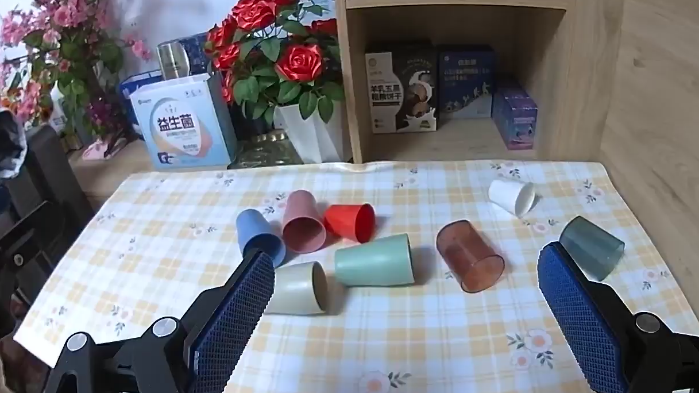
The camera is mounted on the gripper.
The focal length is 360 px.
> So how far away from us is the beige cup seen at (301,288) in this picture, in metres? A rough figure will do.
0.42 m.
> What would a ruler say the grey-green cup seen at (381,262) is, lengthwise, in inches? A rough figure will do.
4 in.
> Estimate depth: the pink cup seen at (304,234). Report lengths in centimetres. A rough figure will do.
58 cm.
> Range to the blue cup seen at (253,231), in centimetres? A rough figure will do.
50 cm.
